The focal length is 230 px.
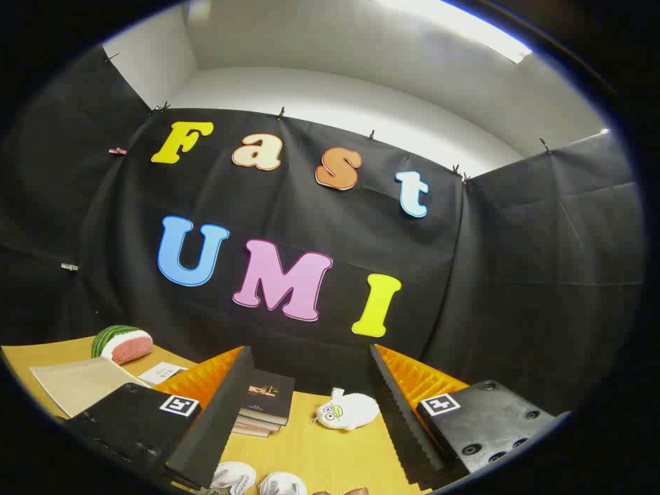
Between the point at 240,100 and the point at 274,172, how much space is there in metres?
0.96

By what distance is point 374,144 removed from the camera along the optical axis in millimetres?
1139

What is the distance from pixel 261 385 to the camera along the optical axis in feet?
1.72

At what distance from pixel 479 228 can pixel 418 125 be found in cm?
103.9

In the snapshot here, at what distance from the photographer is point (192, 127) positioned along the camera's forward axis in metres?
0.97

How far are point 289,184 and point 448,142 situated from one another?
1.40 meters

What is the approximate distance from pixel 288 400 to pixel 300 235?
27.71 inches

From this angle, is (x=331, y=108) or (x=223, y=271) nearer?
(x=223, y=271)

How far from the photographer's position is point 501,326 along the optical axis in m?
0.74

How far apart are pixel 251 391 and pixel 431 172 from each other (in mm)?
1419

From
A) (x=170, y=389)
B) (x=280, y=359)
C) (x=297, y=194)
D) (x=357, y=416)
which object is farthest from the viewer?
(x=297, y=194)

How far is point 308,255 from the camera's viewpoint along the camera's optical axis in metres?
0.94

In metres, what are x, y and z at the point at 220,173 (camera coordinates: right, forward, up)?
(-0.505, 0.946, 0.407)

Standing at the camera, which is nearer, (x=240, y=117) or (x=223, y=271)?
(x=223, y=271)

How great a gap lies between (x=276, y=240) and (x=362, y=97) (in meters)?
1.52

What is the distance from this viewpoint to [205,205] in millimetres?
907

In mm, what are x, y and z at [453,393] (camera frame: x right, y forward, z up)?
(52, 65, -67)

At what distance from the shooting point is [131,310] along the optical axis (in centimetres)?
75.0

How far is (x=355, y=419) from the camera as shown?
475 millimetres

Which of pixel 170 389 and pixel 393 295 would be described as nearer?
pixel 170 389

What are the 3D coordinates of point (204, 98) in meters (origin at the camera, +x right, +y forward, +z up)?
(-0.943, 1.228, 1.361)

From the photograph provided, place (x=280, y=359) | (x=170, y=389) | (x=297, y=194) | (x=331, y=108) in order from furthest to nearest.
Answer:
(x=331, y=108), (x=297, y=194), (x=280, y=359), (x=170, y=389)

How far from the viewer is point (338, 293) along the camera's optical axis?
938mm
